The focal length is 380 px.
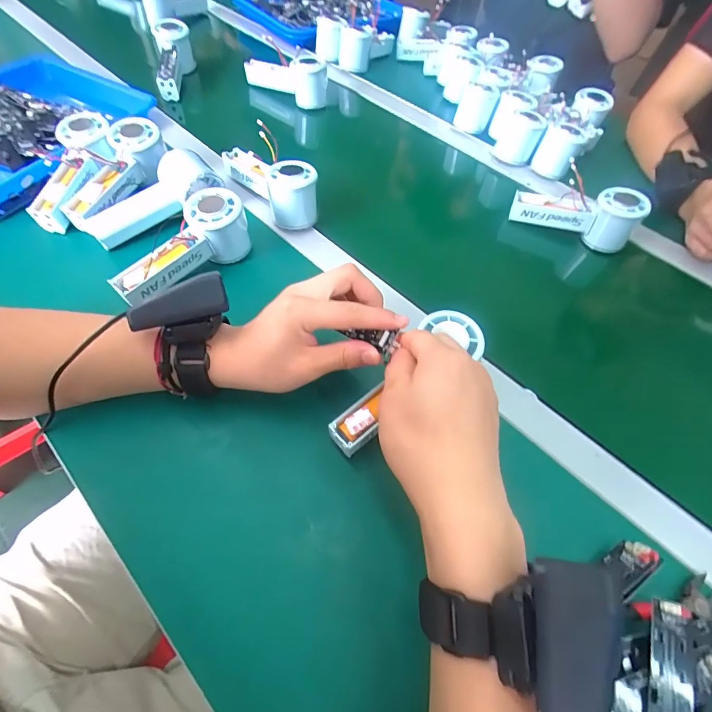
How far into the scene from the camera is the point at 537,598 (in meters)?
0.16

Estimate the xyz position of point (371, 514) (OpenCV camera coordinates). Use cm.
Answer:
(1.2, 12.0, 29.2)

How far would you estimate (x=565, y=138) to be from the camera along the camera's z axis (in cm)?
54.8

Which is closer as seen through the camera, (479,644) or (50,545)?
(479,644)

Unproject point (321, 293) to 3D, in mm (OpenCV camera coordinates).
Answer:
(-26, -48, 292)

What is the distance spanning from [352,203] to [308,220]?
1074 mm

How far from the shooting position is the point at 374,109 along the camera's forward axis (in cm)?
72.4

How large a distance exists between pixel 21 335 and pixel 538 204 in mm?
565

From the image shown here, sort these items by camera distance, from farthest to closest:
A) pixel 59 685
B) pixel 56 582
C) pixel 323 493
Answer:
pixel 56 582 → pixel 59 685 → pixel 323 493

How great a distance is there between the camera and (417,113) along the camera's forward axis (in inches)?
26.56

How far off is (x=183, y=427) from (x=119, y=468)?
53 mm

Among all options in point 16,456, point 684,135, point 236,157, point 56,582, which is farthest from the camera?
point 16,456

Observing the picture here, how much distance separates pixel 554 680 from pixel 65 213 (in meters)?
0.56

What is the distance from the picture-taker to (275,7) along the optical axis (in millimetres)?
838

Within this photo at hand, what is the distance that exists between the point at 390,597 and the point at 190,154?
1.639 ft

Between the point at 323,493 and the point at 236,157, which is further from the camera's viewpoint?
the point at 236,157

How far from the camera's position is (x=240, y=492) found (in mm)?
304

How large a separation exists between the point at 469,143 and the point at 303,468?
1.962ft

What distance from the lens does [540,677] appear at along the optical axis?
0.15 meters

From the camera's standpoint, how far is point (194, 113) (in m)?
0.74

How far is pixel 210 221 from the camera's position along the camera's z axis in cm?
38.5

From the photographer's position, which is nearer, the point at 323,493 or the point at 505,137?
the point at 323,493

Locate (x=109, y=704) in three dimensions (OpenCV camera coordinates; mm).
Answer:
(-218, 309, 340)
